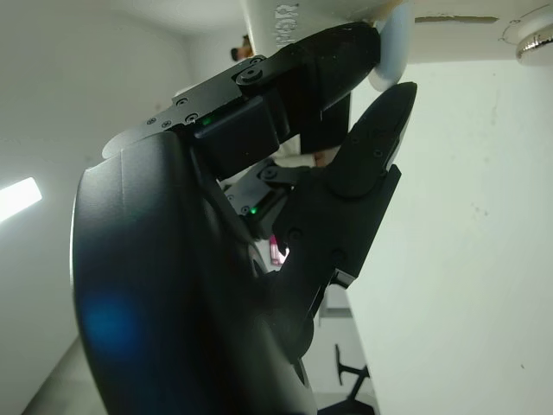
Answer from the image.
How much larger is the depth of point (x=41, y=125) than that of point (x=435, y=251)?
approximately 1.85m
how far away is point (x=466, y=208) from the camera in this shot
approximately 0.24m
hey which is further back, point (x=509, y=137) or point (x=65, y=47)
point (x=65, y=47)
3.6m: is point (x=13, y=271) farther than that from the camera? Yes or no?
no
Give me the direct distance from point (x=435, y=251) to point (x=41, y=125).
approximately 2.90m
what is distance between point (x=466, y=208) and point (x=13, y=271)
approximately 2.94m
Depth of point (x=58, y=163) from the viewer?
approximately 2.29m
